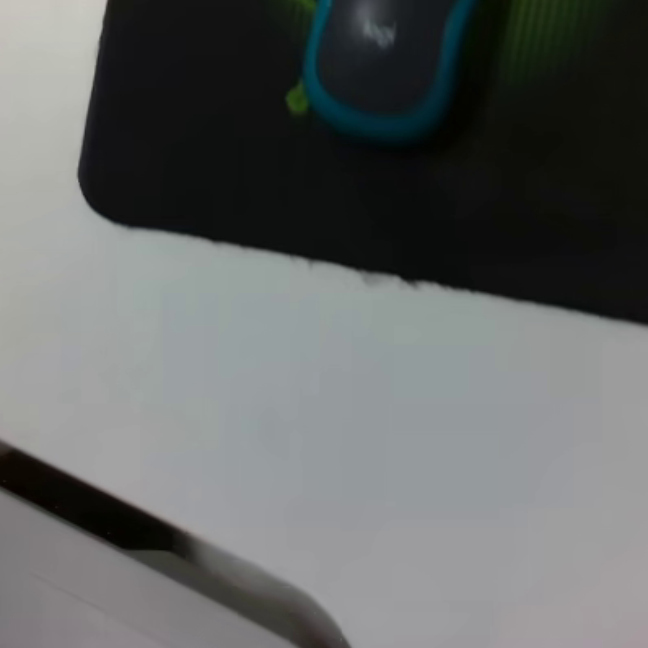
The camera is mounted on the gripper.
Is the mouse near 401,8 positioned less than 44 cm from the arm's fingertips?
Yes
